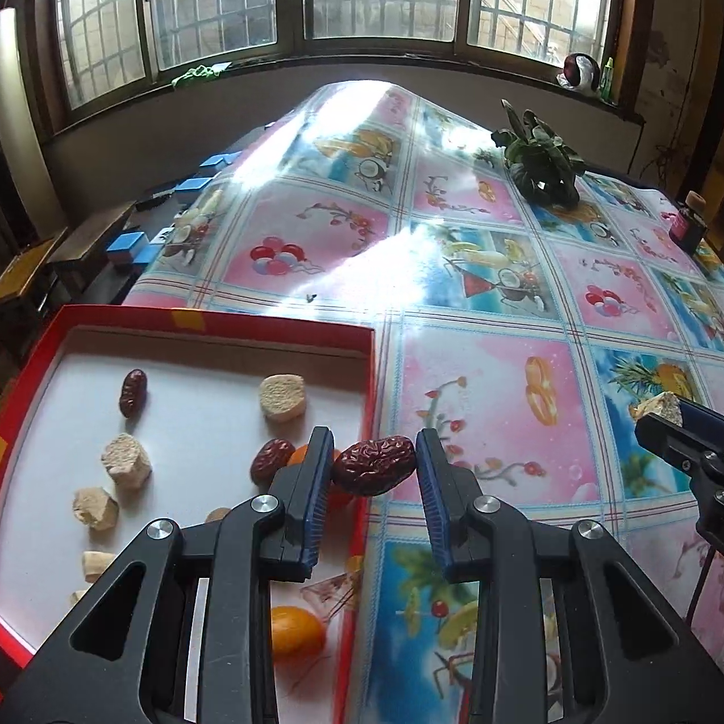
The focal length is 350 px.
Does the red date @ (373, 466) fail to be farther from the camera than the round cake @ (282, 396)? Yes
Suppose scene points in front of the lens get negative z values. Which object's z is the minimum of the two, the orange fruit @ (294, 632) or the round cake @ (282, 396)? The round cake
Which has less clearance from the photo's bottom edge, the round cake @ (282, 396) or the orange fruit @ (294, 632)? The orange fruit
